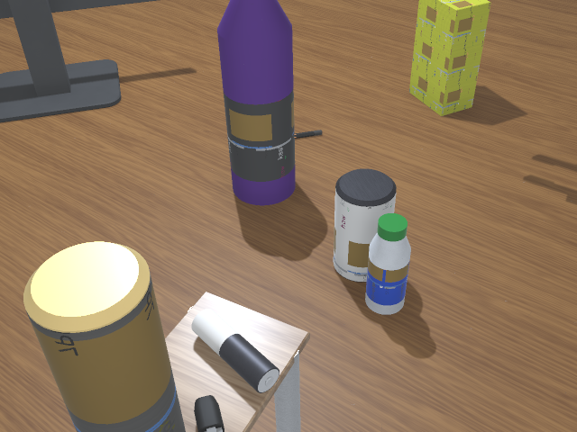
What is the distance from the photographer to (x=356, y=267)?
2.408 ft

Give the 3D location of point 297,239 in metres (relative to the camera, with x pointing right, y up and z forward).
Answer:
(0.011, -0.030, 0.814)

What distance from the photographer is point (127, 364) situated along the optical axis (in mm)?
278

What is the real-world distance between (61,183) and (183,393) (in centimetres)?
61.3

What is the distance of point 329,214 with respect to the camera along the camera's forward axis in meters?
0.85

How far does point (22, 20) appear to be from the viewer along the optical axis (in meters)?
1.01

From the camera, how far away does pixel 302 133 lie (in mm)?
992

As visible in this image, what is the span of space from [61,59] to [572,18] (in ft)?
3.29

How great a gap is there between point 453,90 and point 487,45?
0.28 metres

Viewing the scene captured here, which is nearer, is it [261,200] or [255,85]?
[255,85]

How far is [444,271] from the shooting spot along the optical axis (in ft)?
2.51

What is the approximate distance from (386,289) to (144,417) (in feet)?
1.38

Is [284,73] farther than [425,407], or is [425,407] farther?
[284,73]

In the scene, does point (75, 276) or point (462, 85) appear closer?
point (75, 276)

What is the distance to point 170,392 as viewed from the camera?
31.9cm

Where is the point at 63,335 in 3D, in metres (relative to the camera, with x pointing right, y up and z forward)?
(-0.090, -0.048, 0.258)

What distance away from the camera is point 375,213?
68.3 centimetres
